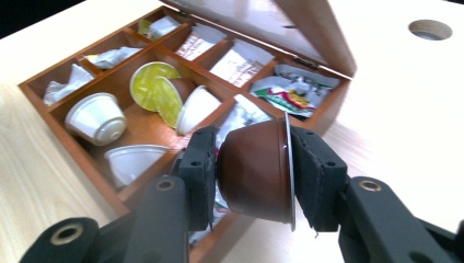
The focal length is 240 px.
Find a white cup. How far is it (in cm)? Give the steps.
Position in the image: (95, 118)
Opposite edges: (84, 99), (106, 143)
Size in pixels = √((106 - 84)² + (143 - 99)²) = 49 px
True size ≈ 4.5 cm
Depth = focal length × true size / size in pixels = 240 × 4.5 / 49 = 22.0 cm
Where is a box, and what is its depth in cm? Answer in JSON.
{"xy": [252, 21], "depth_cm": 22.4}
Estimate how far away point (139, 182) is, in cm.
16.1
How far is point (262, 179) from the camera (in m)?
0.09
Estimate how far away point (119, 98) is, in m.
0.26
